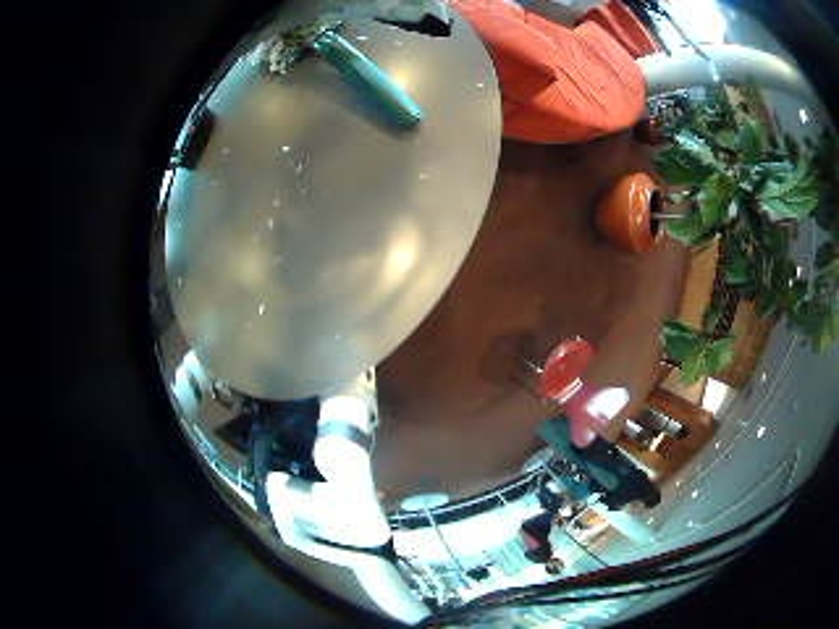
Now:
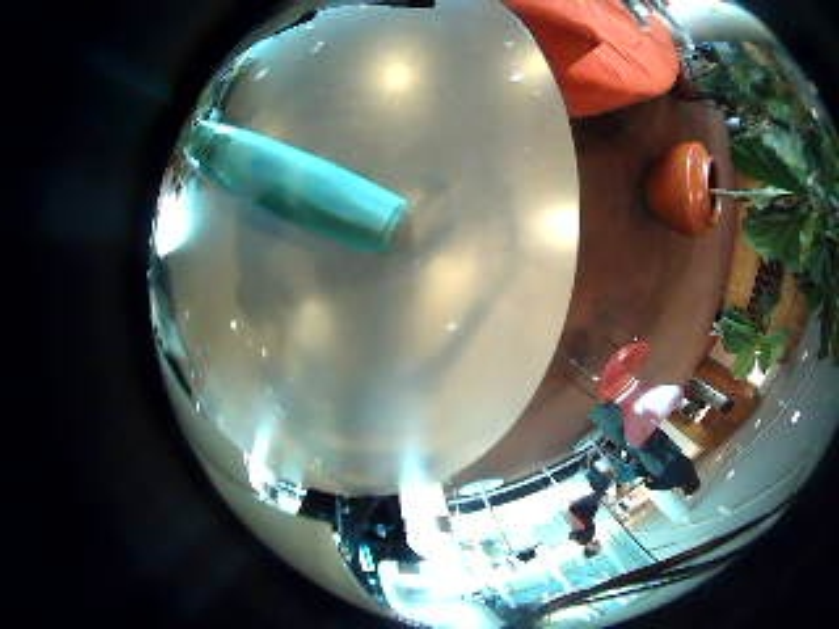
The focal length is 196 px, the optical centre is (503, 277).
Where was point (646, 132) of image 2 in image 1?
[602, 167]
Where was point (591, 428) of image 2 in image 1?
[540, 447]
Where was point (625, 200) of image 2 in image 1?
[575, 220]
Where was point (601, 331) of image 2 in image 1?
[548, 339]
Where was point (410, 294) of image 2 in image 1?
[407, 155]
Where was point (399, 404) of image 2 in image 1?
[370, 224]
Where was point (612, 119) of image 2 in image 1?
[572, 152]
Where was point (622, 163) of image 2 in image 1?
[576, 189]
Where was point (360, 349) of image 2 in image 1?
[368, 176]
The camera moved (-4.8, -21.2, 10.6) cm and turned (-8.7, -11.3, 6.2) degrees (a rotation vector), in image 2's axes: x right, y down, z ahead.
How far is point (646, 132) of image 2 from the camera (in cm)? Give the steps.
In image 1: (602, 167)
Lens distortion: too large to triangulate
Estimated depth ≈ 108.3 cm
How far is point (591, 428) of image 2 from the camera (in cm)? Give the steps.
In image 1: (540, 447)
Lens distortion: too large to triangulate
Estimated depth ≈ 211.9 cm
